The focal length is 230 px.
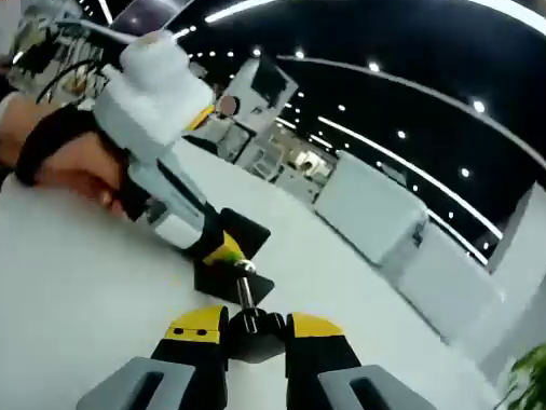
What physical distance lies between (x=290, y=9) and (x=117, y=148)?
3.83m

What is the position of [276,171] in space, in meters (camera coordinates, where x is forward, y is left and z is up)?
(3.400, -0.059, 0.511)

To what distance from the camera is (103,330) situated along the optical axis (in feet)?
0.24

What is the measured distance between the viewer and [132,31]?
0.44 metres

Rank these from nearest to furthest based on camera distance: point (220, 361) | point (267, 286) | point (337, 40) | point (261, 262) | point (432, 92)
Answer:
point (220, 361), point (267, 286), point (261, 262), point (432, 92), point (337, 40)

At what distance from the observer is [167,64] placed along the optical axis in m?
0.10

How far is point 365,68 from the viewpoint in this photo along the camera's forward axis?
2.77 meters

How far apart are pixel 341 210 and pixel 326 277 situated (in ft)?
1.80

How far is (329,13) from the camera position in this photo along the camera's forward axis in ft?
7.33

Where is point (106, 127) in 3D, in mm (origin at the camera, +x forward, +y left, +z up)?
(104, 100, 47)

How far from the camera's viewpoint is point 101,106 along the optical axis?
100 millimetres

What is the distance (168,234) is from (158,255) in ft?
0.09

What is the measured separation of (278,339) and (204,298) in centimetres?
7.3

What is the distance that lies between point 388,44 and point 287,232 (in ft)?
10.25

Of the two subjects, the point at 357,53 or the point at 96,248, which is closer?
the point at 96,248

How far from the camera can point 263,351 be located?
0.330 ft

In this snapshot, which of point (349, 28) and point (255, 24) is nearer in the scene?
point (349, 28)

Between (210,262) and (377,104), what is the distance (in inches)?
183.10

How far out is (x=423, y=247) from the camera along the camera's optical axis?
2.043ft

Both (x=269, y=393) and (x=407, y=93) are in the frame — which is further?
(x=407, y=93)

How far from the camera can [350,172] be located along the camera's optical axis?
846mm

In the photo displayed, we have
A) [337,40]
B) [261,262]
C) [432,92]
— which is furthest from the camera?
[337,40]

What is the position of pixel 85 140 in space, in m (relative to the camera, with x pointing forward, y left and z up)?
(0.100, 0.114, 0.039)
